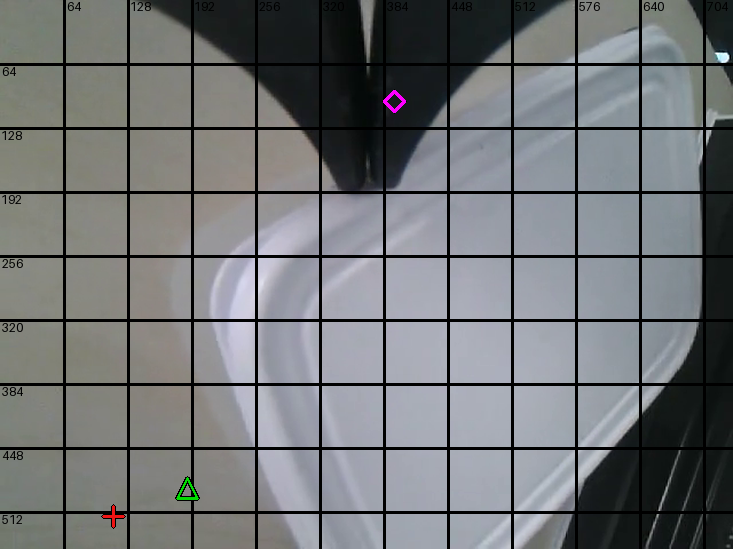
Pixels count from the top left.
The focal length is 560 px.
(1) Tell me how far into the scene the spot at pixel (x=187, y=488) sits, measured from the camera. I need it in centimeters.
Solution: 17.7 cm
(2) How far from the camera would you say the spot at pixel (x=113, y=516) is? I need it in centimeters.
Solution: 16.4 cm
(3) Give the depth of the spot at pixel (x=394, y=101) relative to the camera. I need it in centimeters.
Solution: 8.3 cm
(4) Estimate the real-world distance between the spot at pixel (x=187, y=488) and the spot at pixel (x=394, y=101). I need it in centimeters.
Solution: 14.3 cm
